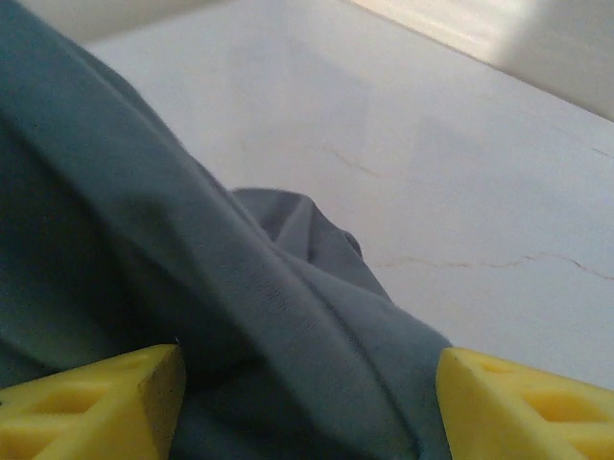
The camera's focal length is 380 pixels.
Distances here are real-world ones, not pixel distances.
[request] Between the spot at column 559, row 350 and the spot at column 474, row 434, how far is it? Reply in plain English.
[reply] Roughly 10 in in a straight line.
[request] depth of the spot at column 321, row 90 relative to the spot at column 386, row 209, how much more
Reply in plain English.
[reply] About 5 in.
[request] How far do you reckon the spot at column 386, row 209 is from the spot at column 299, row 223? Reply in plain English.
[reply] 4 in or so.
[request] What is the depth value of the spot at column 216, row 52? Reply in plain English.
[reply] That's 21 in.
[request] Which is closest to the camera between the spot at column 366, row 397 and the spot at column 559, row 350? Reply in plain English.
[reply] the spot at column 366, row 397
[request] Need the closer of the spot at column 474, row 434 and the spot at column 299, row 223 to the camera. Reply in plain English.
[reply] The spot at column 474, row 434, it seems.
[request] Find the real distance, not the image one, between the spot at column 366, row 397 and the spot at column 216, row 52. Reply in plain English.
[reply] Around 22 in.
